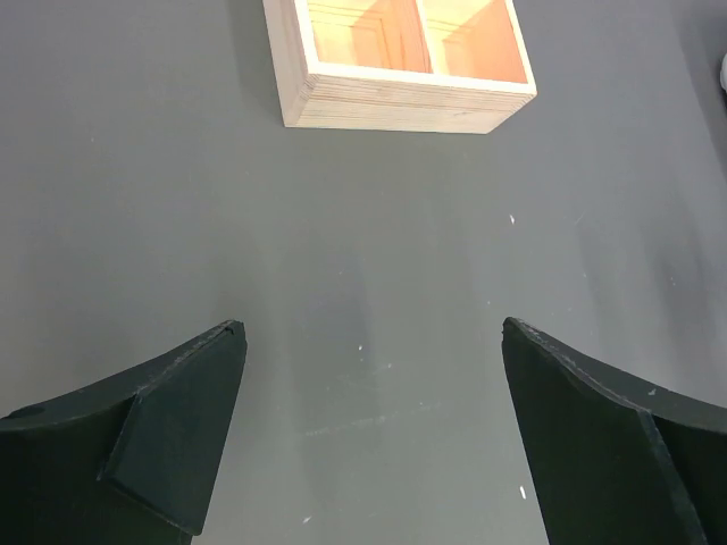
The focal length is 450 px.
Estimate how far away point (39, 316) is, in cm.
20.4
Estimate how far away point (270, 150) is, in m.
0.267
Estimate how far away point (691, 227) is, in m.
0.419
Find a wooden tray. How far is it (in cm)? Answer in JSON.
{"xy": [458, 82], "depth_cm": 26.6}
